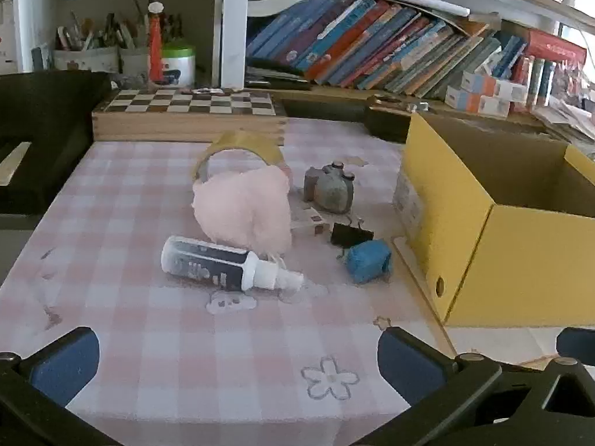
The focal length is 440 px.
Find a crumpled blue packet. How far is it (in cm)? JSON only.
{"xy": [366, 261], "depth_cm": 36.9}
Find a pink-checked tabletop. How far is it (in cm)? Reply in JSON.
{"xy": [160, 353], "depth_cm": 29.8}
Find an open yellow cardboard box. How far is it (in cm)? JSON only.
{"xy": [561, 272], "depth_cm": 28.7}
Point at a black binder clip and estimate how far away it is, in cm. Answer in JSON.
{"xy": [350, 234], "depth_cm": 41.6}
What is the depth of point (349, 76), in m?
0.81
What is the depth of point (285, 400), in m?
0.27
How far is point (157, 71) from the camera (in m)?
0.73
